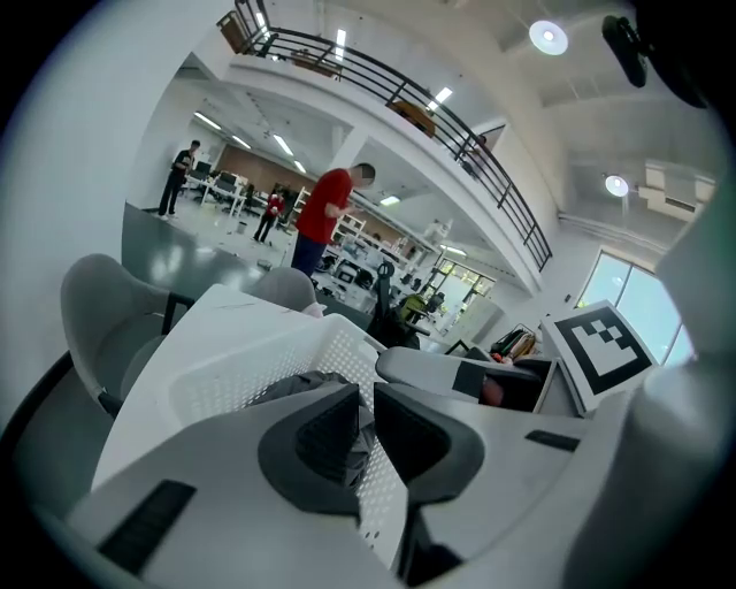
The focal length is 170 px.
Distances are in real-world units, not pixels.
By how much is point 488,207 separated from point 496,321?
3479 mm

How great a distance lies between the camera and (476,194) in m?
2.354

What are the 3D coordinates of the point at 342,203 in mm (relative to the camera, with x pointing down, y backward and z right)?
(-799, -1388, -207)

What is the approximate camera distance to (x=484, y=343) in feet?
14.681

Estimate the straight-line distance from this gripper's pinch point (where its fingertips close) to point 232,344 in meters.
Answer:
0.490

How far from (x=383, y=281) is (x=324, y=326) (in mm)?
1315

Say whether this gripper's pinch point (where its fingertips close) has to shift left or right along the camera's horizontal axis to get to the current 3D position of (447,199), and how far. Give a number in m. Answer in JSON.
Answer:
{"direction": "right", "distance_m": 1.346}

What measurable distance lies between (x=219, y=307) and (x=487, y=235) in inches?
148.25

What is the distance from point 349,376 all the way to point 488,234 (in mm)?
3576

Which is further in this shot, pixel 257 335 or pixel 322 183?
pixel 322 183

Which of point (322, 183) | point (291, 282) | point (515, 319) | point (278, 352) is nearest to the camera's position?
point (278, 352)

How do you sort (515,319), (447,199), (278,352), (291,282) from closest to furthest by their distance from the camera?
(278,352), (291,282), (447,199), (515,319)

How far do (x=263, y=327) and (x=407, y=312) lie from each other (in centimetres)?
183.2

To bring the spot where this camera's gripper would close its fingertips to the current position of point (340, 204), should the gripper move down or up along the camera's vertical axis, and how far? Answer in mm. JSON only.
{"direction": "up", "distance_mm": 837}

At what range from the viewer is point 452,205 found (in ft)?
8.516

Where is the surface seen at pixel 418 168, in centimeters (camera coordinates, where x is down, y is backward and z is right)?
(-187.4, -217.3, 76.3)

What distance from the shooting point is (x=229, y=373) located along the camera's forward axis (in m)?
0.182

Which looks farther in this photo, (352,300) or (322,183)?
(352,300)

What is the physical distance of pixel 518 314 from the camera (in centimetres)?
388.7

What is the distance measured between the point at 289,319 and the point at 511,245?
13.699 feet

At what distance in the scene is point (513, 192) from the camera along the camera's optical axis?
2673 millimetres

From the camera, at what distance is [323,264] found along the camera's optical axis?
263.8 cm

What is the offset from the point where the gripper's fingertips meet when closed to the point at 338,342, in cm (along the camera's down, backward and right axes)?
(5.9, -30.0, -7.4)

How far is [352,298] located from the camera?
325.6 centimetres

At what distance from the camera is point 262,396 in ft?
0.867

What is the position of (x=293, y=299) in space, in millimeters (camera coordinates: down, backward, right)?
(24, -971, -421)
